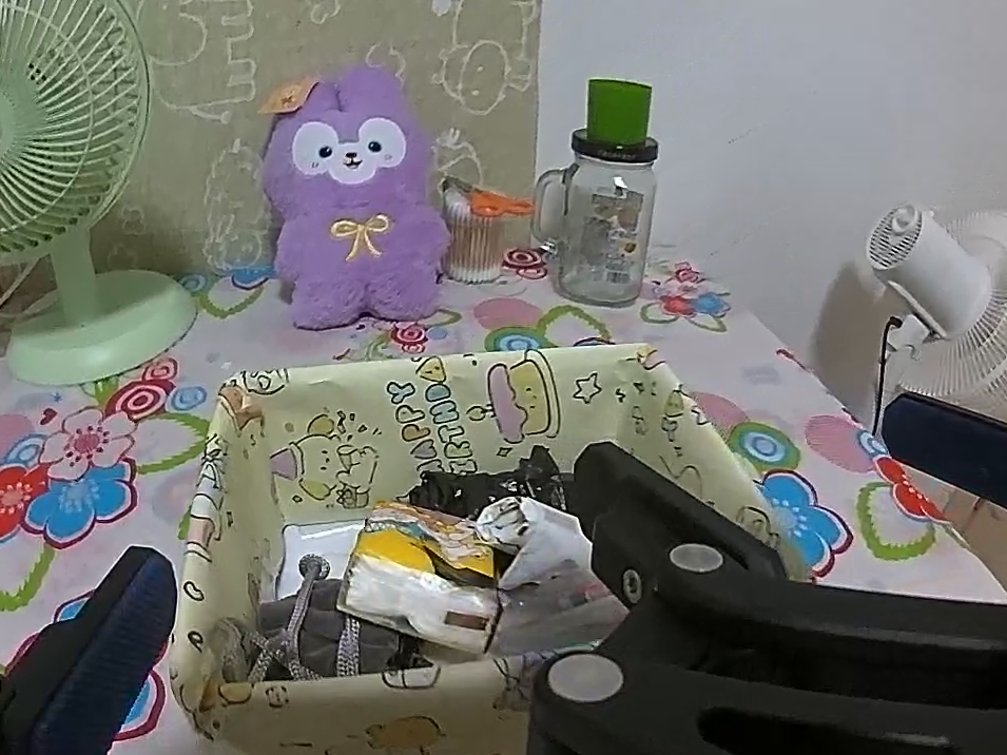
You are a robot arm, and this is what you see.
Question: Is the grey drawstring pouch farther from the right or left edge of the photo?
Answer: right

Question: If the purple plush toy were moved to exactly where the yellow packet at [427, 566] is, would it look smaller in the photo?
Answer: no

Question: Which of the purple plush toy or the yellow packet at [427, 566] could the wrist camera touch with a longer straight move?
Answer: the purple plush toy

